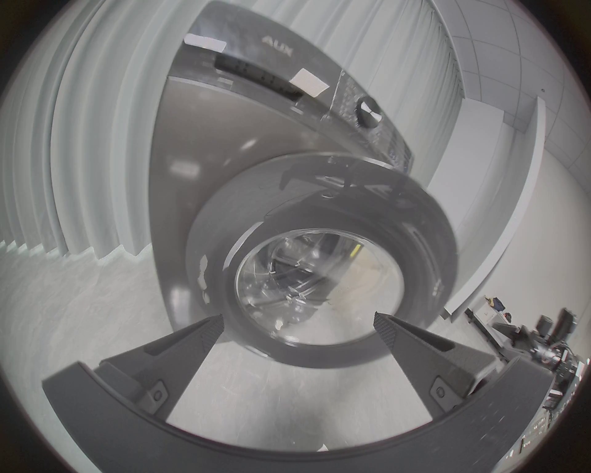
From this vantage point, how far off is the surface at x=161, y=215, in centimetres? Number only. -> 19.0
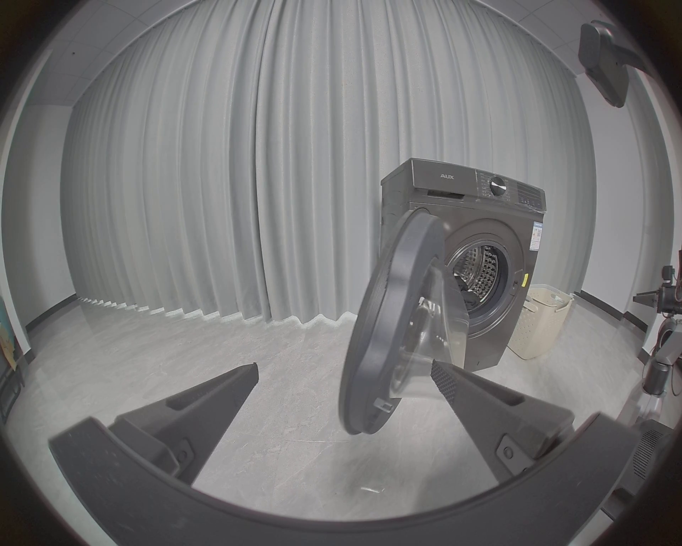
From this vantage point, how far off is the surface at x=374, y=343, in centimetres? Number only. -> 19.1
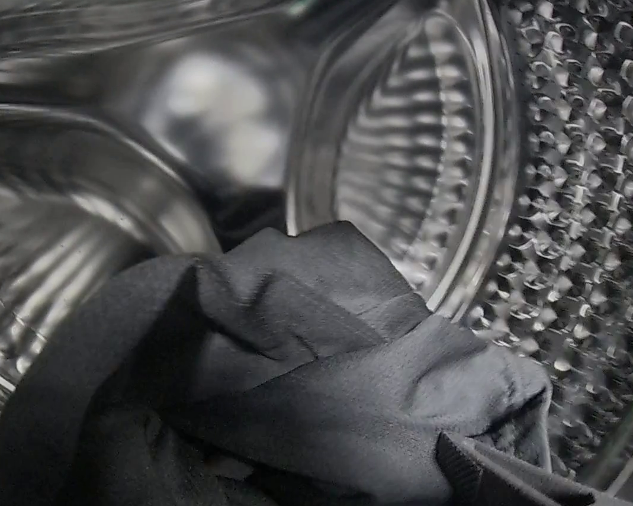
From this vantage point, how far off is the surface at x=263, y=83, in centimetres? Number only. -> 14.5
